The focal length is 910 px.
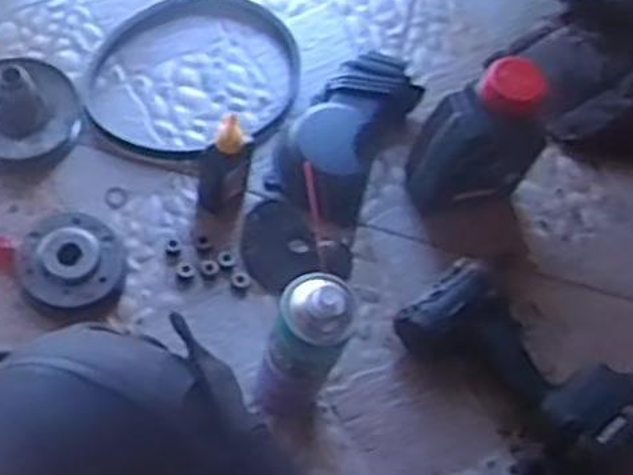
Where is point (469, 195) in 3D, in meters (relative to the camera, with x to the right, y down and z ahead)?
(0.162, -0.043, 1.021)

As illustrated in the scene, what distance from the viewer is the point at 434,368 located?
3.096 feet

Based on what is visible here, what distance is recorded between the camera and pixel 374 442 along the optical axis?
910 mm

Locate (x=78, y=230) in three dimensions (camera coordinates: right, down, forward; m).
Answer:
(-0.248, -0.007, 0.927)

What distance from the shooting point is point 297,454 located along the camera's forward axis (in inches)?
35.18

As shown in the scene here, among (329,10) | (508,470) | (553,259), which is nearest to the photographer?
(508,470)

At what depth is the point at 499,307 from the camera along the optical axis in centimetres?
94.9

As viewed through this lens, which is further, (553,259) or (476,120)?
(553,259)

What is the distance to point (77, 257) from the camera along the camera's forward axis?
2.982ft

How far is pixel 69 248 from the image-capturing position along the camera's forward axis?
0.911m

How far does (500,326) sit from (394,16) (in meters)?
0.470

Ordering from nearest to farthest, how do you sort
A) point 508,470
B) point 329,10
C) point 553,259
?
point 508,470, point 553,259, point 329,10

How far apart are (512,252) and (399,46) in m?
0.311

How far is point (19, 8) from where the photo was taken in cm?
110.7

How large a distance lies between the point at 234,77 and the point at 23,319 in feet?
1.298

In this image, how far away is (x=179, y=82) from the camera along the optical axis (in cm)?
109.1

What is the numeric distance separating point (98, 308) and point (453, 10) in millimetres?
613

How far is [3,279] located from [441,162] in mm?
472

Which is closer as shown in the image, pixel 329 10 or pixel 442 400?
pixel 442 400

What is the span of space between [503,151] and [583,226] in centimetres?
17.1

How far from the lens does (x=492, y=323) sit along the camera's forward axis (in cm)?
93.7

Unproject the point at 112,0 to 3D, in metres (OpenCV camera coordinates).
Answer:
(-0.256, -0.294, 1.133)
